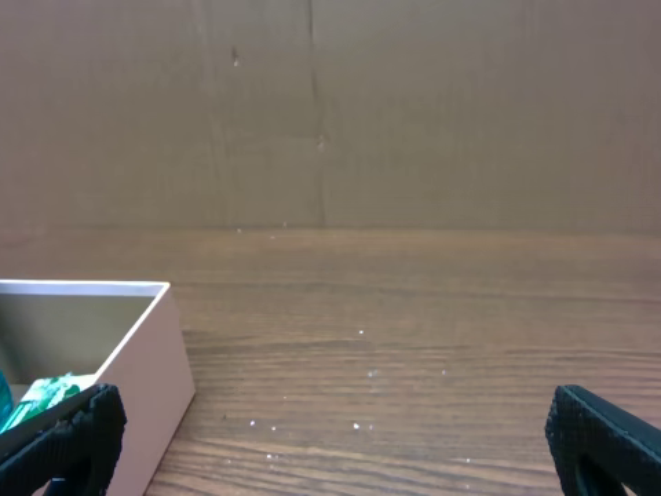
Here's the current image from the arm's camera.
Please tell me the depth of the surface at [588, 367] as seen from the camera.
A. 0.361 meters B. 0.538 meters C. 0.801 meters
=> A
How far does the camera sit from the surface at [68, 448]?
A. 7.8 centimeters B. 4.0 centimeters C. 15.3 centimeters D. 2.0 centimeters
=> A
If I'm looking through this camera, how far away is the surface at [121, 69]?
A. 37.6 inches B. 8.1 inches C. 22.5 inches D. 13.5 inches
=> C
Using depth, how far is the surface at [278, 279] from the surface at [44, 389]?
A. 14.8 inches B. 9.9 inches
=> B
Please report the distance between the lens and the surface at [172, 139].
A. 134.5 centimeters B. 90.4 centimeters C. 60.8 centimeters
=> C
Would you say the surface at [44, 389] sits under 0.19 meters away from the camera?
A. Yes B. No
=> B
